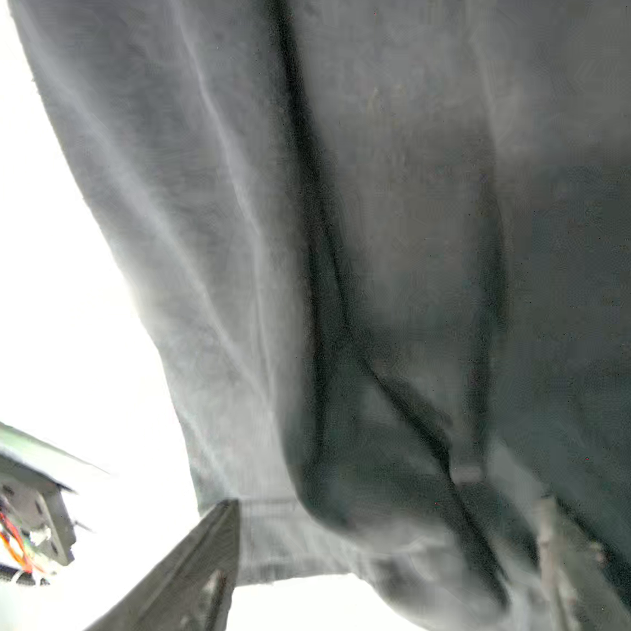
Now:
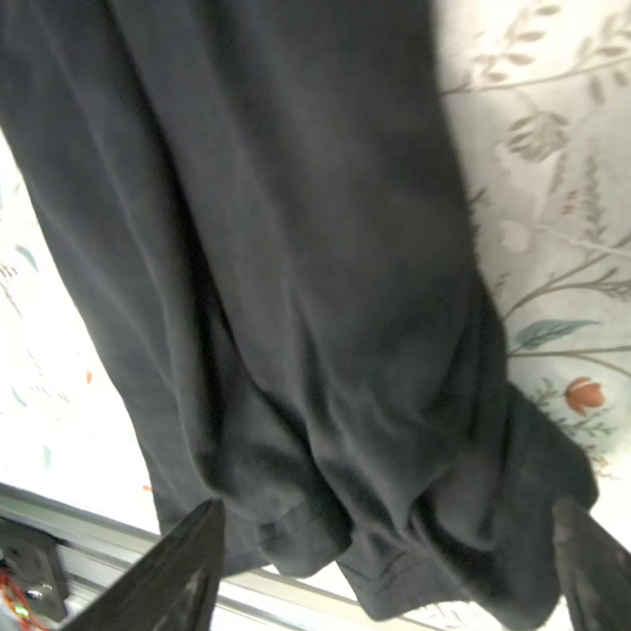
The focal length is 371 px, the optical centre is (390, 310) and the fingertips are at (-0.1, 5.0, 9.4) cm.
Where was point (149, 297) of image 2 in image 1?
[217, 221]
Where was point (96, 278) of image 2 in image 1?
[124, 180]
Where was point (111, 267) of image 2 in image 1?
[152, 166]
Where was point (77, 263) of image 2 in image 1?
[96, 153]
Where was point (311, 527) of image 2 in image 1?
[469, 580]
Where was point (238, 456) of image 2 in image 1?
[348, 466]
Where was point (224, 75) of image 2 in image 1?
out of view
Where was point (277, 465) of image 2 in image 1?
[410, 488]
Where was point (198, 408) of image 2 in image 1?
[302, 400]
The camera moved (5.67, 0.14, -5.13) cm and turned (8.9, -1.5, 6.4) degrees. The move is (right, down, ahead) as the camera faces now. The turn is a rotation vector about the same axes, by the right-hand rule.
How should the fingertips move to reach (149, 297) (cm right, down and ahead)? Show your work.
In image 1: (217, 221)
Lens distortion: small
Corrected for the turn = (217, 221) rotated by (-8.9, 1.5, -6.4) degrees = (227, 299)
Parallax in x = 227 − 149 = 78 px
Pixels from centre = 227 − 390 = -163 px
Depth = (focal length × move right − pixels from centre × move ahead) / parallax = (371 × 5.67 − (-163) × (-5.13)) / 78 = (2103.57 − 836.19) / 78 = 1267.38 / 78 = 16.2 cm
Right of the camera = (x − centre x) × depth / focal length = (149 − 390) × 16.2 / 371 = -10.5 cm
Down from the camera = (y − centre y) × depth / focal length = (297 − 310) × 16.2 / 371 = -0.6 cm
From the fingertips = (right, down, depth) − fingertips = (-10.5, -0.6, 16.2) − (-0.1, 5.0, 9.4) = (-10.4, -5.6, 6.8) cm
If I closed now, would that point be between the fingertips? no
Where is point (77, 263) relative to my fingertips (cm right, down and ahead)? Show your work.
In image 1: (96, 153)
Lens distortion: small
Corrected for the turn = (96, 153) rotated by (-8.9, 1.5, -6.4) degrees = (112, 250)
Parallax in x = 112 − 77 = 35 px
Pixels from centre = 112 − 390 = -278 px
Depth = (focal length × move right − pixels from centre × move ahead) / parallax = (371 × 5.67 − (-278) × (-5.13)) / 35 = (2103.57 − 1426.14) / 35 = 677.43 / 35 = 19.4 cm
Right of the camera = (x − centre x) × depth / focal length = (77 − 390) × 19.4 / 371 = -16.4 cm
Down from the camera = (y − centre y) × depth / focal length = (263 − 310) × 19.4 / 371 = -2.5 cm
From the fingertips = (right, down, depth) − fingertips = (-16.4, -2.5, 19.4) − (-0.1, 5.0, 9.4) = (-16.3, -7.5, 10.0) cm
If I closed now, would that point be between the fingertips? no
